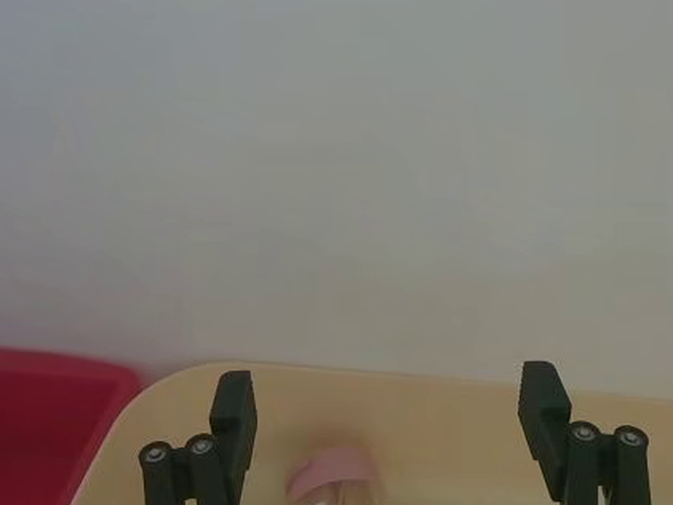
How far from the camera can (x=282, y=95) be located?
0.814ft

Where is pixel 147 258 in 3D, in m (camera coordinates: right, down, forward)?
(-0.089, 0.003, 0.303)

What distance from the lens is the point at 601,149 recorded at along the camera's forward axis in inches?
9.73

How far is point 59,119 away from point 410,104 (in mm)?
145

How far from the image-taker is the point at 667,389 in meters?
0.314

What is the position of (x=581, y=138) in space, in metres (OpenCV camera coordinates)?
(0.097, -0.045, 0.245)

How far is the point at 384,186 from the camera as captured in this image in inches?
10.46

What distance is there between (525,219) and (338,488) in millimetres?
166

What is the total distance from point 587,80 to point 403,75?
0.226 ft

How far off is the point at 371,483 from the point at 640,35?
0.246 m

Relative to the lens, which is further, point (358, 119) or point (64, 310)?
point (64, 310)

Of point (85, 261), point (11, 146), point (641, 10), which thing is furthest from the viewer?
point (85, 261)

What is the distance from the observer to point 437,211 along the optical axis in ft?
0.886

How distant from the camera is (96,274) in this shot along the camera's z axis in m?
0.312

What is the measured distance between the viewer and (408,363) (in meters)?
0.320

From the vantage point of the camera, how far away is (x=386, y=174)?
0.861ft

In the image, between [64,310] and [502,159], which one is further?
[64,310]

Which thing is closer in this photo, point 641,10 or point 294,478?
point 641,10

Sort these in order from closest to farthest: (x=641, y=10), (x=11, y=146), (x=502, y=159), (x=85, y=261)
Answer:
(x=641, y=10) < (x=502, y=159) < (x=11, y=146) < (x=85, y=261)

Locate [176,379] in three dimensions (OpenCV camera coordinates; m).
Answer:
(-0.078, 0.063, 0.311)

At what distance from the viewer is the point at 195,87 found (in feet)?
0.821

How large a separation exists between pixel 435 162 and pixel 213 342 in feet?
0.499

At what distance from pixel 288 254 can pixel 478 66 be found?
0.388 feet
